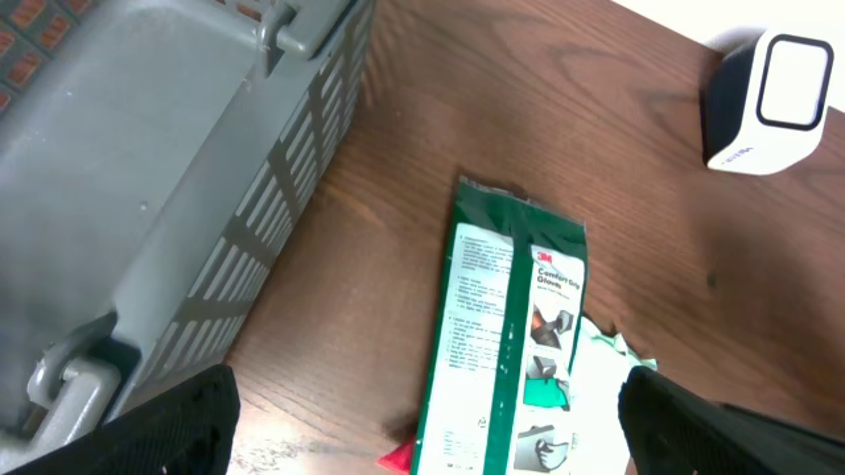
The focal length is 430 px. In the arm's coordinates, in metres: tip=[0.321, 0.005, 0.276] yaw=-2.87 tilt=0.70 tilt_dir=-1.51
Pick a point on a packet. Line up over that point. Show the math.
Packet: pixel (494, 430)
Going straight down, the gripper lands at: (365, 349)
Offset right in the image ≈ 0.098 m
Offset up in the image ≈ -0.059 m
Image right, in the arm's axes = (cos(yaw), sin(yaw)) = (cos(-2.87), sin(-2.87)) = (-0.963, -0.268)
Image up, in the arm's axes = (-sin(yaw), cos(yaw)) = (0.268, -0.963)
Move = offset right × image right + offset up × image up = 0.098 × (-0.963, -0.268) + (-0.059) × (0.268, -0.963) = (-0.110, 0.031) m
Target = tip + move = (0.321, 0.005) + (-0.110, 0.031) = (0.211, 0.036) m
Distance to move = √((-0.110)² + 0.031²) = 0.114 m
Lined up to begin with (within 0.02 m)? 0.114 ≥ 0.02, so no
